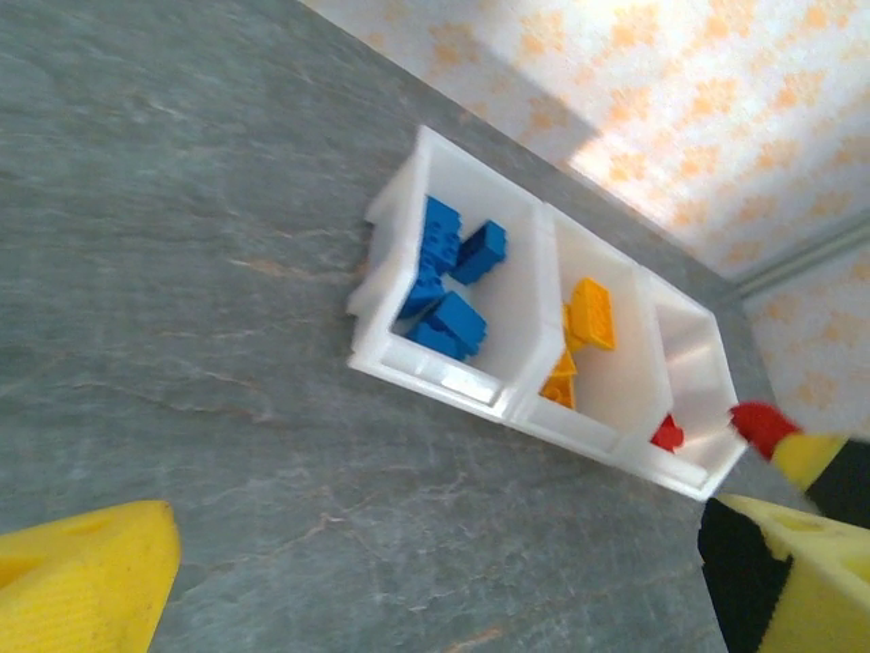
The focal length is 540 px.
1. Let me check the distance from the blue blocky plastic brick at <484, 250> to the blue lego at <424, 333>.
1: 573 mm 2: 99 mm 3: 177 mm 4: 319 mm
2: 99 mm
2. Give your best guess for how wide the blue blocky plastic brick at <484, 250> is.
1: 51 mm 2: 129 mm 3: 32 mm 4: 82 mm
3: 32 mm
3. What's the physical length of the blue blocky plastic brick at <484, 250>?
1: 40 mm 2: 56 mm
2: 56 mm
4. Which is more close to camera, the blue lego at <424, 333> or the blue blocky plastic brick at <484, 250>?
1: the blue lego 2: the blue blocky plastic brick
1: the blue lego
